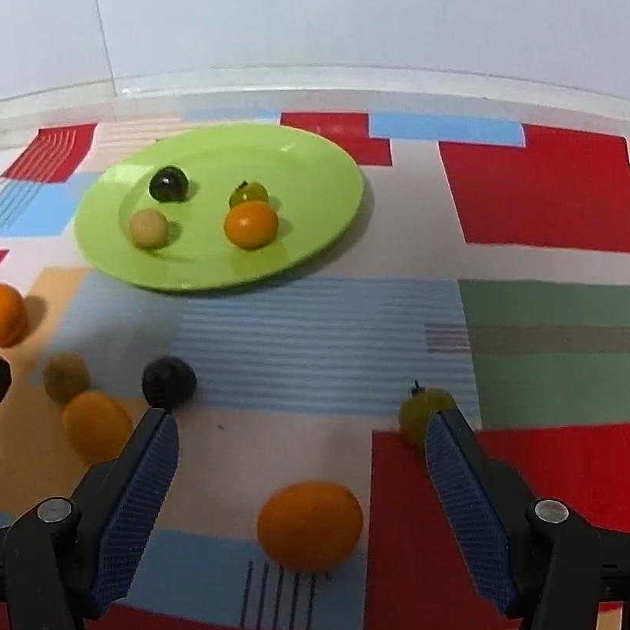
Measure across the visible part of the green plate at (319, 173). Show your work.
True span ≈ 21.6 cm
Opposite edges: (75, 239), (363, 173)
Span in pixels = √((363 − 75)² + (239 − 173)²) = 295 px
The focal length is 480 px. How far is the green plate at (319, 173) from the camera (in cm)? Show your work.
Distance = focal length × true span / span in pixels = 480 × 21.6 / 295 = 35.1 cm
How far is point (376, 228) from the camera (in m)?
0.334
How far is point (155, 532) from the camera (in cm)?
18.3
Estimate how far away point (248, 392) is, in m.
0.239
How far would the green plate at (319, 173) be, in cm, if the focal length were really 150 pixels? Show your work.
Distance = focal length × true span / span in pixels = 150 × 21.6 / 295 = 11.0 cm
